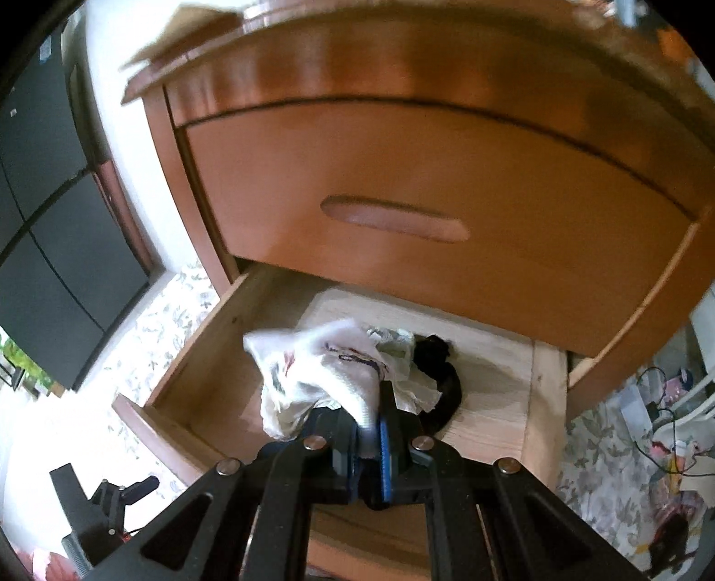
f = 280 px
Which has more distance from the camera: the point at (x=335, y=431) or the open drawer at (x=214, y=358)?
The open drawer at (x=214, y=358) is more distant.

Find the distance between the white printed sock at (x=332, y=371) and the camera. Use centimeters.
Around 10.9 cm.

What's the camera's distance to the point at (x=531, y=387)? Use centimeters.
Approximately 25.7 cm.

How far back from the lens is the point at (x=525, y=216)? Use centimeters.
13.5 cm or so.

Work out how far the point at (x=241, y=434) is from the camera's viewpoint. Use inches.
Looks like 9.6 in.

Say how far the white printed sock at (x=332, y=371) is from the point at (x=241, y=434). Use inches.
~8.2 in

